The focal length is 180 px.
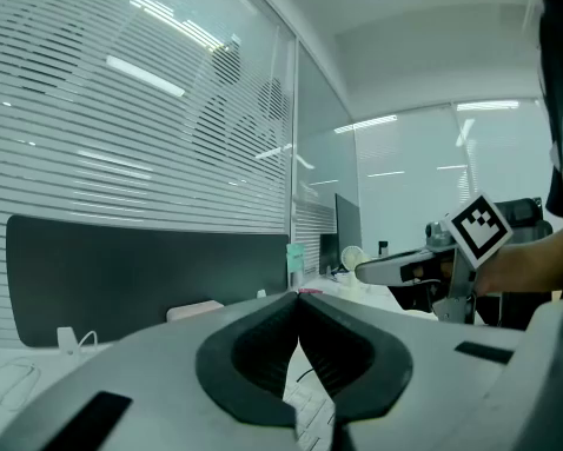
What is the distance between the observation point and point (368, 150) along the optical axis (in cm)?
174.4

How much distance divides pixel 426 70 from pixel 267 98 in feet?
7.005

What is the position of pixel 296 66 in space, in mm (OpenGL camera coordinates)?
(80, 980, -854)

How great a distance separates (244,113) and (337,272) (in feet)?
3.058

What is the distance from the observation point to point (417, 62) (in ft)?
4.127

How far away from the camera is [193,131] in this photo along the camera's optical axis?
47.5 cm

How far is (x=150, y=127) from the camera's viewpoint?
1.221 ft

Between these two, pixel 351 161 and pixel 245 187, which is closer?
pixel 245 187

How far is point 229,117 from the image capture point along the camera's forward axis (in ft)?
1.886

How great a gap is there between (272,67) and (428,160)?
5.432ft

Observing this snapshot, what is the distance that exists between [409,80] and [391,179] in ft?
4.077

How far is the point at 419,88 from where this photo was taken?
1311 mm

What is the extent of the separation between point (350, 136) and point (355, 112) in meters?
0.403

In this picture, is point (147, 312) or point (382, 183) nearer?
point (147, 312)

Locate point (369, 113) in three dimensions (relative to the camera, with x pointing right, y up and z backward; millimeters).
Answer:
(1006, 1282, -1676)

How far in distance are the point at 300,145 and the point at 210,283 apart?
79.6 centimetres

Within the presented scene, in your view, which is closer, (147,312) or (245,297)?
(147,312)

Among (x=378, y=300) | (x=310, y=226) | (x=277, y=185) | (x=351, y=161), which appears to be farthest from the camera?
(x=351, y=161)

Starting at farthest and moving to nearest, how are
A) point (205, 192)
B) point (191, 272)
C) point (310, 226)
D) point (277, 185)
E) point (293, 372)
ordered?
point (310, 226) → point (277, 185) → point (205, 192) → point (191, 272) → point (293, 372)

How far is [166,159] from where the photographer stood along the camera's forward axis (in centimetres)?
41.9

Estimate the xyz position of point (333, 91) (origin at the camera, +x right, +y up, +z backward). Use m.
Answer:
(0.494, 1.288, -1.391)

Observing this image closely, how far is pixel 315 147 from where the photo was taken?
1039 mm

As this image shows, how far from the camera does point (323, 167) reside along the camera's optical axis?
3.664ft
